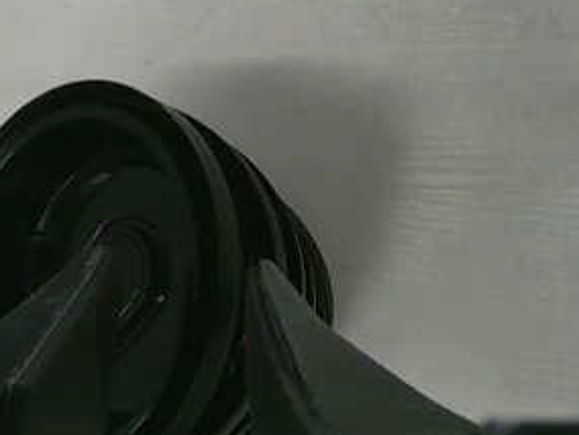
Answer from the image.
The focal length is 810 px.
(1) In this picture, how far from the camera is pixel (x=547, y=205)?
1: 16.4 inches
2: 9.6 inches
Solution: 2
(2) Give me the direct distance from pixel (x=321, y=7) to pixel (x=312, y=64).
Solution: 0.7 inches
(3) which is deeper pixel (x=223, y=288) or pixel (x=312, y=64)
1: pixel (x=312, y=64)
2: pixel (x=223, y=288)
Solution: 1
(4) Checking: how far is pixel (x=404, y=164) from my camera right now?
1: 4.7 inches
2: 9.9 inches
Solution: 2
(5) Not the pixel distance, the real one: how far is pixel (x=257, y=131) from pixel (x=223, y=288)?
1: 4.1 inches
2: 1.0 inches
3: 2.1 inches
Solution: 1
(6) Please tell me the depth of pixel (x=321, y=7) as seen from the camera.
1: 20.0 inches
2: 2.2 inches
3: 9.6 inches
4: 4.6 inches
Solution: 3
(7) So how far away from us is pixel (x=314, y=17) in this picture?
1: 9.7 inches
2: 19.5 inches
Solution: 1
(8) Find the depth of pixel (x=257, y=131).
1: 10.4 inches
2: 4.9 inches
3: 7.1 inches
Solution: 1
